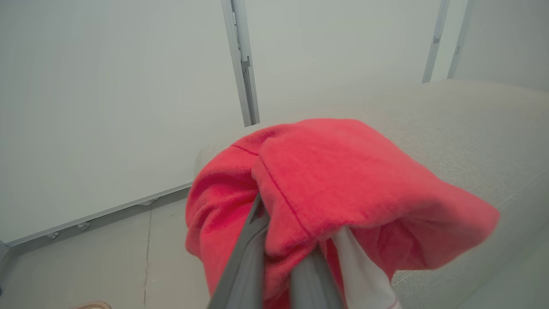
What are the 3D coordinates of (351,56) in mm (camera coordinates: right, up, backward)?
(352, 438, -945)

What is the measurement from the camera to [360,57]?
3.177 ft

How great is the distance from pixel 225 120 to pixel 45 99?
1.694 feet

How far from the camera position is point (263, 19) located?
71.8 cm

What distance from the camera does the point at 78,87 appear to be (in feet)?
1.893

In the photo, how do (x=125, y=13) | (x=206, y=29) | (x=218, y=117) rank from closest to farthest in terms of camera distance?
1. (x=125, y=13)
2. (x=206, y=29)
3. (x=218, y=117)

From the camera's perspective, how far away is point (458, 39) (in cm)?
98.4

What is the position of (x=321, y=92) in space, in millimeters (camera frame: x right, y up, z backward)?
(222, 280, -961)

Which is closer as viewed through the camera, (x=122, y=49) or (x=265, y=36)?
(x=122, y=49)

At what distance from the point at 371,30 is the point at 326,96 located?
347mm

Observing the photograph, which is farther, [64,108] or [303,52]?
[303,52]

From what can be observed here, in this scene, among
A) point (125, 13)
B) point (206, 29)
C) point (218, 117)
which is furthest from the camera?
point (218, 117)

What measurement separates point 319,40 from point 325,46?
0.137 ft

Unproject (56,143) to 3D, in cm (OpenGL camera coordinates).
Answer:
(-64.7, 3.1, -60.6)

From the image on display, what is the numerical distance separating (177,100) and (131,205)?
447mm

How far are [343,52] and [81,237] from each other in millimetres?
1267

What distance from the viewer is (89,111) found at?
2.008 ft

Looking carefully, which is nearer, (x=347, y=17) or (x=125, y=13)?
(x=125, y=13)

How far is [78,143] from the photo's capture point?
633 millimetres

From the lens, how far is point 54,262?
0.657 m

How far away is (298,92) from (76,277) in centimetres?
98.9

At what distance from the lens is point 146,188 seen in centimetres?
79.6

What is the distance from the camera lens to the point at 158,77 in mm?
657
